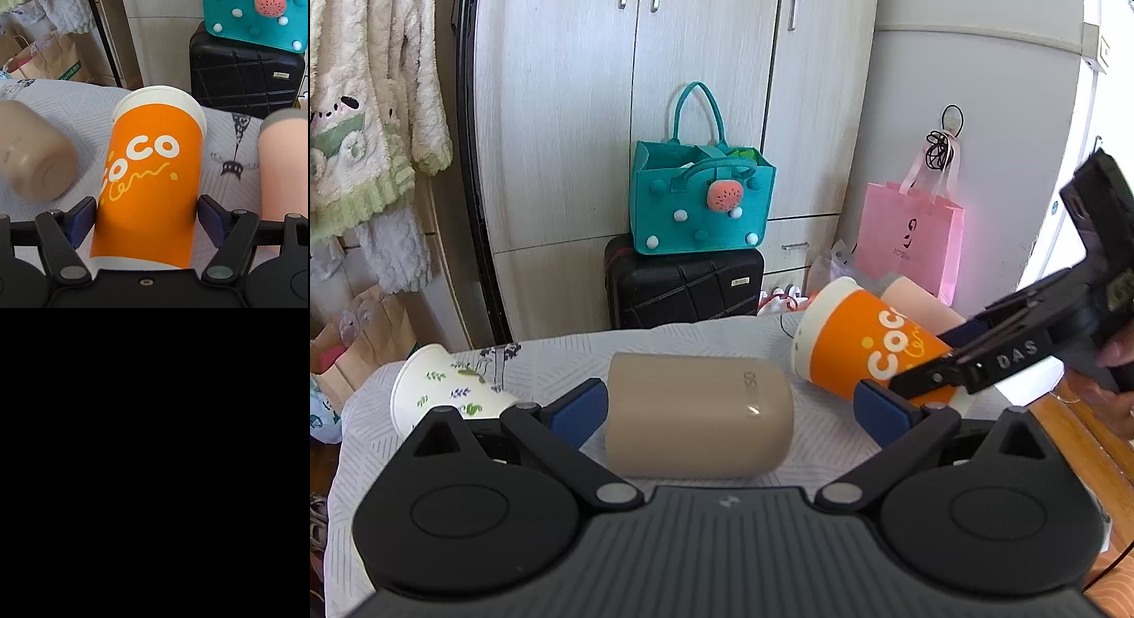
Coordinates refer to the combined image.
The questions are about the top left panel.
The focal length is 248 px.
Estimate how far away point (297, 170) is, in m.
0.157
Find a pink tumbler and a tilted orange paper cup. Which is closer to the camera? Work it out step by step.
Pink tumbler: pixel (294, 166), depth ≈ 16.0 cm
Tilted orange paper cup: pixel (149, 189), depth ≈ 12.4 cm
Comparison: 12.4 < 16.0
Closer to the camera: tilted orange paper cup
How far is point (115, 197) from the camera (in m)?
0.127
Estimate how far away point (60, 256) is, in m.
0.063
